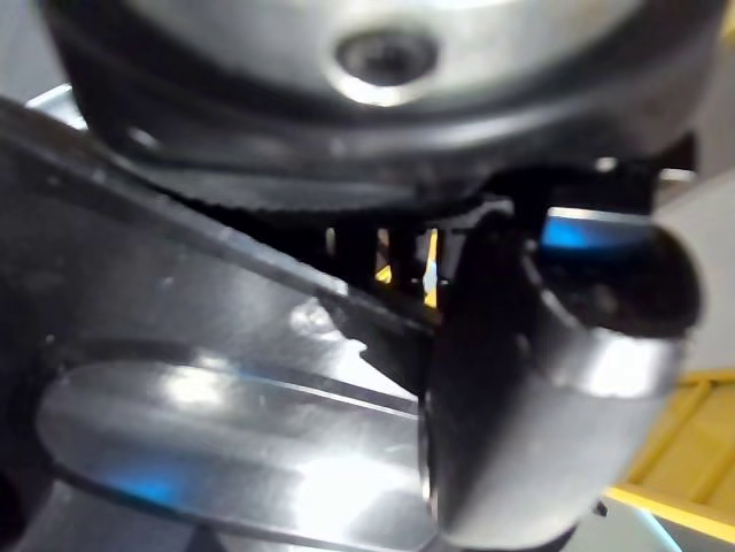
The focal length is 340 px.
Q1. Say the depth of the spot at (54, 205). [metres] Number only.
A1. 0.081

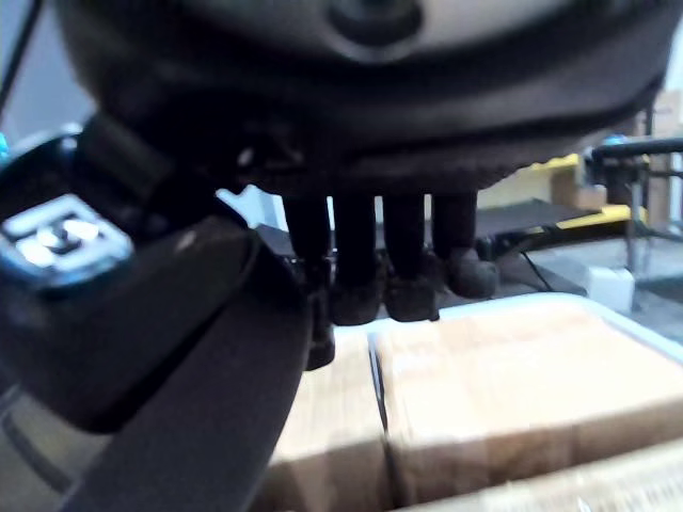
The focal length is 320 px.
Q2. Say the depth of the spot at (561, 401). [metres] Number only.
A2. 0.226

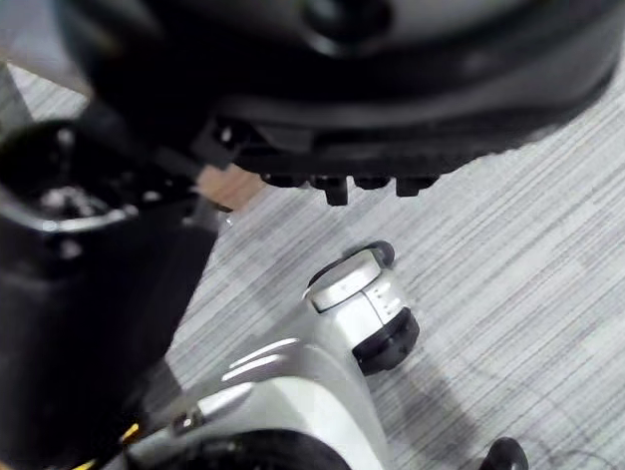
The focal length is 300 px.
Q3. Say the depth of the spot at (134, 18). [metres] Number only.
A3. 0.047

